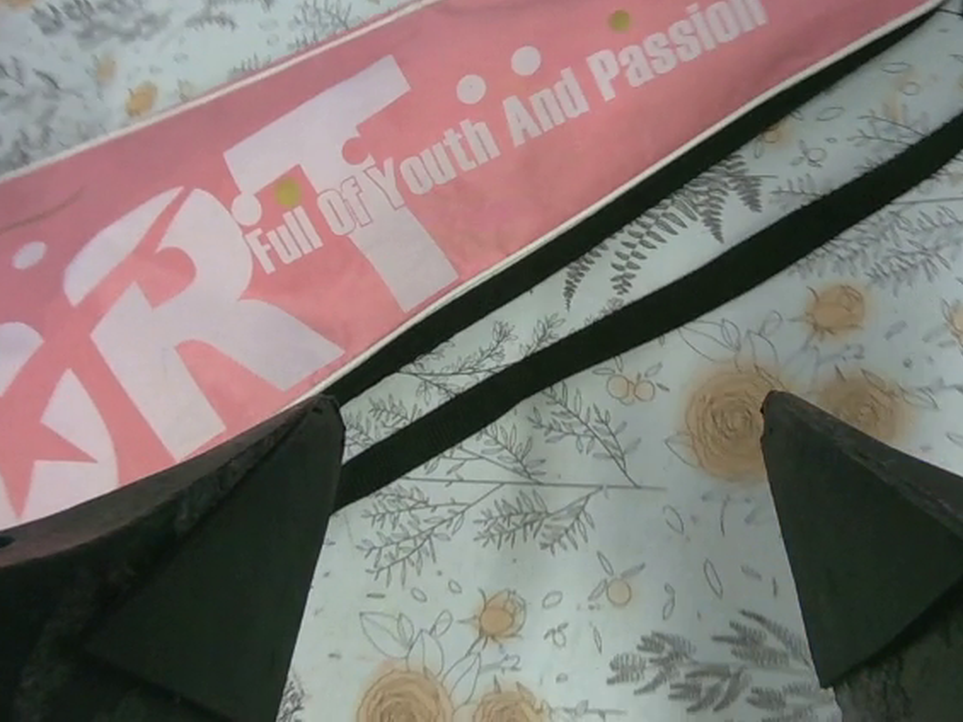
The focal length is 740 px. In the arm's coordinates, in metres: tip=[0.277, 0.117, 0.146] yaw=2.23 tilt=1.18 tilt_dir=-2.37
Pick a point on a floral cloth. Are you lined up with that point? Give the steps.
Floral cloth: at (554, 584)
Going straight down, the gripper lands at: (656, 473)
Offset right in the image ≈ -0.041 m
Offset up in the image ≈ -0.040 m
Image right, in the arm's axes = (cos(yaw), sin(yaw)) = (cos(2.23), sin(2.23)) = (-0.612, 0.790)
Image up, in the arm's axes = (-sin(yaw), cos(yaw)) = (-0.790, -0.612)
Move = offset right * image right + offset up * image up = -0.041 * (-0.612, 0.790) + (-0.040) * (-0.790, -0.612) = (0.057, -0.008) m
Target = tip + move = (0.277, 0.117) + (0.057, -0.008) = (0.334, 0.109) m
Distance to move = sqrt(0.057^2 + (-0.008)^2) = 0.058 m
Lined up (within 0.02 m)? 0.058 >= 0.02, so no
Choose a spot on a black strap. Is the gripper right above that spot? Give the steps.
Black strap: at (379, 467)
Going straight down, the gripper lands at: (656, 473)
Offset right in the image ≈ -0.116 m
Offset up in the image ≈ 0.007 m
Image right, in the arm's axes = (cos(yaw), sin(yaw)) = (cos(2.23), sin(2.23)) = (-0.612, 0.790)
Image up, in the arm's axes = (-sin(yaw), cos(yaw)) = (-0.790, -0.612)
Move = offset right * image right + offset up * image up = -0.116 * (-0.612, 0.790) + 0.007 * (-0.790, -0.612) = (0.065, -0.096) m
Target = tip + move = (0.277, 0.117) + (0.065, -0.096) = (0.342, 0.021) m
Distance to move = sqrt(0.065^2 + (-0.096)^2) = 0.116 m
Lined up (within 0.02 m)? 0.116 >= 0.02, so no
